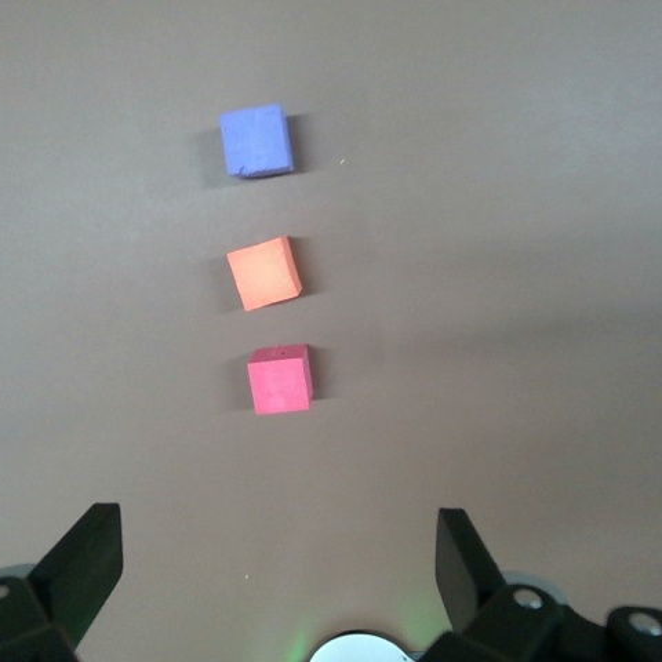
Input: Take the pinkish-red cube seen at <279, 375> as the reference point: in the frame, is the purple-blue cube seen at <255, 131> up or down from it? Answer in JSON.
Output: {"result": "up"}
Input: Assess: is the purple-blue cube seen at <255, 131> narrow enough for a finger spread of 0.08 meters? Answer in JSON.
Output: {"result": true}
Input: Is the orange block seen at <264, 269> too wide relative to a 0.1 meters gripper opening? Answer in JSON.
Output: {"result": false}
Input: Which way does the pinkish-red cube seen at <279, 375> have to go in the picture to reach the orange block seen at <264, 269>? Up or down? Answer in JSON.
Output: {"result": "up"}
